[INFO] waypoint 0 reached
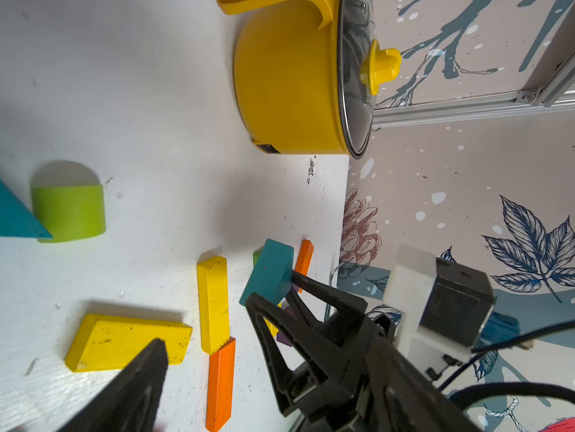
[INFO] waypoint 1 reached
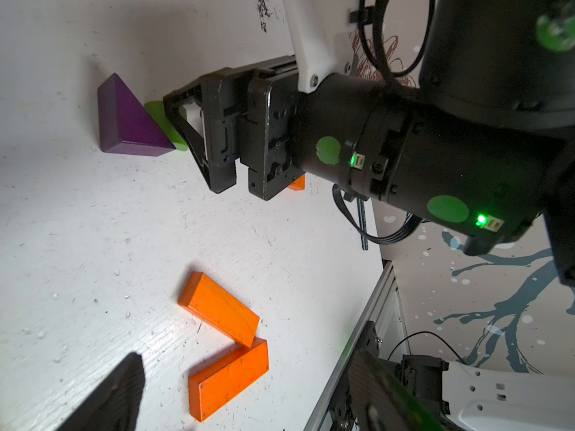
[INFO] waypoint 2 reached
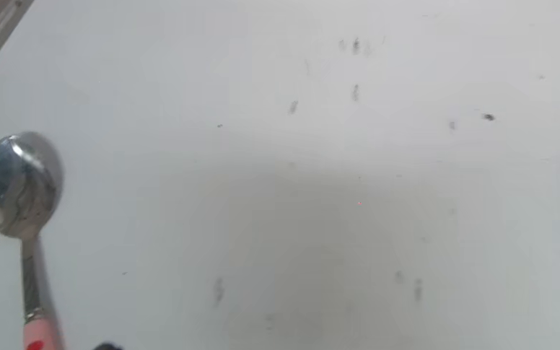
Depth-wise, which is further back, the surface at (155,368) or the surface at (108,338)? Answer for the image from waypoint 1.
the surface at (155,368)

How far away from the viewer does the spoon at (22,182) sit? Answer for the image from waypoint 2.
28.1 centimeters

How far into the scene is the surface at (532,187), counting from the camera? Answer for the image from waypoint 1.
11.6 centimeters

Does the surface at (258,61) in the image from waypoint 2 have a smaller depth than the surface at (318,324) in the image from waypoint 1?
yes

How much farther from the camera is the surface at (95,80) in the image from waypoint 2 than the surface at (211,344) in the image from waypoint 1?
9.3 centimeters

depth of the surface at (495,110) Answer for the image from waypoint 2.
28.4 centimeters

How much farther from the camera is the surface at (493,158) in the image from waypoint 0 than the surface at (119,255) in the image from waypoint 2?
36.9 centimeters

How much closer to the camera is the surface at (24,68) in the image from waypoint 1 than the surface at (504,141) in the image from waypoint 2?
14.0 centimeters

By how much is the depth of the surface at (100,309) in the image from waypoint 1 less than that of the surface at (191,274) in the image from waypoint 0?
7.2 centimeters

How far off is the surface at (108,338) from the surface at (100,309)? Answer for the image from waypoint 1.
1.9 centimeters

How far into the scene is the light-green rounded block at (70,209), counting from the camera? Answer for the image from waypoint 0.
12.7 centimeters

